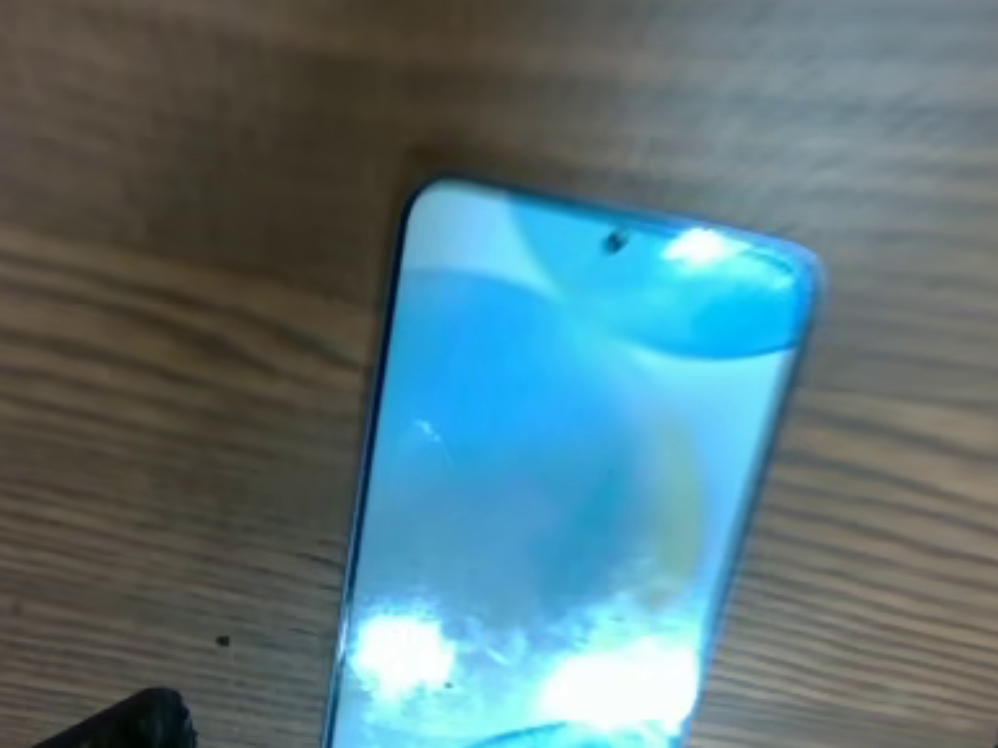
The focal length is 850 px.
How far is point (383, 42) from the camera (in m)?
0.143
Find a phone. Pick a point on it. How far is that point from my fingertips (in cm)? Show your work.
Where the fingertips would meet: pixel (601, 739), depth ≈ 9.5 cm
Phone: pixel (593, 333), depth ≈ 15.1 cm
Ahead = object depth − fingertip depth = 15.1 − 9.5 = 5.6 cm
Right of the fingertips ≈ -0.2 cm
Down from the fingertips ≈ -5.3 cm
Distance = √(ahead² + right² + down²) = √(5.6² + (-0.2)² + (-5.3)²) = 7.7 cm
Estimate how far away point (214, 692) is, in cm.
18.6
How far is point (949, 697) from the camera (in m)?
0.193
